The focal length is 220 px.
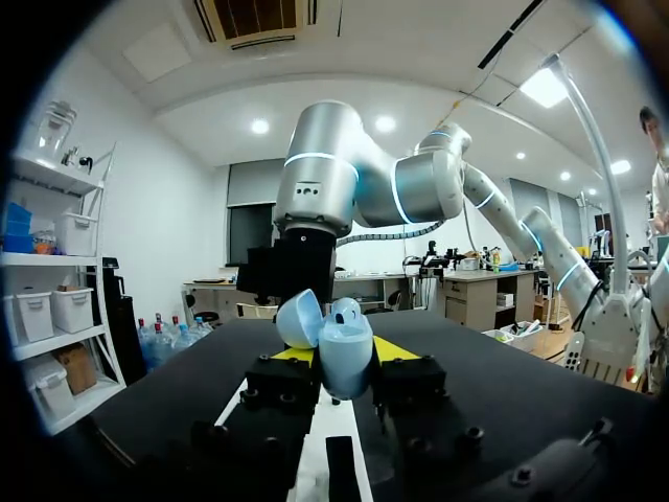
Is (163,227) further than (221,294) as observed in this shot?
No

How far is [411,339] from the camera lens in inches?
18.00

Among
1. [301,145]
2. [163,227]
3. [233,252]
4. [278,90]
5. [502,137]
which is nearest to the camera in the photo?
[301,145]

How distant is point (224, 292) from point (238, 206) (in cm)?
128.4

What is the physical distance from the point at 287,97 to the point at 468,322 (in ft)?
8.447

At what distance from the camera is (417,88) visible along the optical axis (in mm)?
1506

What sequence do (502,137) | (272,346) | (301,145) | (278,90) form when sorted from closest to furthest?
(301,145)
(272,346)
(278,90)
(502,137)

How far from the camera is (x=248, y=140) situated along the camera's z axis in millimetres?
2311

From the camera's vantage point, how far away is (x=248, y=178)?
298.1 cm

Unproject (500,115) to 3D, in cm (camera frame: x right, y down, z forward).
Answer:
(173.2, -155.8, 161.6)

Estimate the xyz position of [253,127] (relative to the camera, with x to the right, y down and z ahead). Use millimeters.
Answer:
(-1038, -1458, 2042)

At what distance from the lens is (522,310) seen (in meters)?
1.567

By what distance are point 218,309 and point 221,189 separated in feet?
5.844

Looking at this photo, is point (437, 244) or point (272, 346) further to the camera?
point (437, 244)

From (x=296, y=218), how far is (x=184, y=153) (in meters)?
2.987

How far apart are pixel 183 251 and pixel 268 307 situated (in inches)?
67.19

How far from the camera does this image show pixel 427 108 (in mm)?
1805

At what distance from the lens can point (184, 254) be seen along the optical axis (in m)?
2.223

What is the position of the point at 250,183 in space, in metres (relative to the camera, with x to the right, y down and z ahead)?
(-1.424, -1.081, 2.983)

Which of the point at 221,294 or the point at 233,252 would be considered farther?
the point at 233,252

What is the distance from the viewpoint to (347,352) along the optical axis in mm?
91

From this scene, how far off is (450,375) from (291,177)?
0.355 meters

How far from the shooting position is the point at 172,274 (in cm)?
196.7
